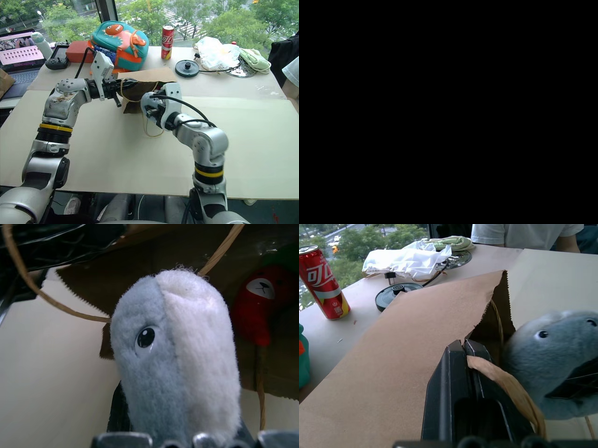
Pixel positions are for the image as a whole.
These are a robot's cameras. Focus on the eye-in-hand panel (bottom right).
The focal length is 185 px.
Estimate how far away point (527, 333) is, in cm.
12.6
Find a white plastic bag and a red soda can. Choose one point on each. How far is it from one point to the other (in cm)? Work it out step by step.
White plastic bag: at (408, 258), depth ≈ 51.0 cm
Red soda can: at (322, 283), depth ≈ 36.0 cm
Offset across the image ≈ 17.8 cm
Depth offset = 51.0 - 36.0 = 15.0 cm
Straight-line distance = √(offset across the image² + depth offset²) = √(17.8² + 15.0²) = 23.3 cm
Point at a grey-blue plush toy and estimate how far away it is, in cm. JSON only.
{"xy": [551, 359], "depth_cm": 11.1}
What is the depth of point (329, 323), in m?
0.40
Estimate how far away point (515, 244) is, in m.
0.79
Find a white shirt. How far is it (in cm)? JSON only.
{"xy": [524, 233], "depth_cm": 74.8}
